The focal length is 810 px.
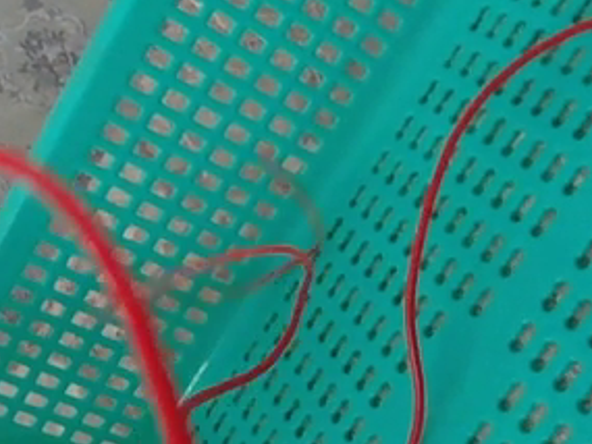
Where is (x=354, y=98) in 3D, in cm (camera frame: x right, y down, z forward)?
(2.1, -4.7, 31.5)

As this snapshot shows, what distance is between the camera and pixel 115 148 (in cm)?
29.0

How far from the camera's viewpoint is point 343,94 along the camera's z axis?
316 mm

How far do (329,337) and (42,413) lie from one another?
0.414 ft

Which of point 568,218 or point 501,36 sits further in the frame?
point 501,36

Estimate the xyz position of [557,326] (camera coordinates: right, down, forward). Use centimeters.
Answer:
(7.3, 3.0, 24.1)

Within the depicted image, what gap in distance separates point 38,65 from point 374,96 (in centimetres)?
27.8

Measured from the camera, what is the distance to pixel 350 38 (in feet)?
1.001

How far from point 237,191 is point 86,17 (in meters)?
0.257

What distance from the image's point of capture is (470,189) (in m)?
0.277

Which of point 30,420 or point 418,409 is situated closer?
point 418,409

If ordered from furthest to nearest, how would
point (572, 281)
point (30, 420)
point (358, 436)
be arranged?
point (30, 420)
point (358, 436)
point (572, 281)

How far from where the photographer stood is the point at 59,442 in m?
0.332

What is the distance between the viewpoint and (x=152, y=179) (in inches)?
11.80

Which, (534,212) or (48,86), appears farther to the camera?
(48,86)

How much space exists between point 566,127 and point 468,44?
5.6 centimetres

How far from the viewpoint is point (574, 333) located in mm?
237

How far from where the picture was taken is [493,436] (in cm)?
24.3

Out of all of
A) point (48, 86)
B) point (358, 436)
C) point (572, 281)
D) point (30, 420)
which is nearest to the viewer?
point (572, 281)

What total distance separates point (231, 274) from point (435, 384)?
101 millimetres

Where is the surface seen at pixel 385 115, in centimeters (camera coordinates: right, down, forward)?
(3.3, -4.0, 31.7)

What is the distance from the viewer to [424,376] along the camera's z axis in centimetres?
25.7

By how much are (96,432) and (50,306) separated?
0.065 m
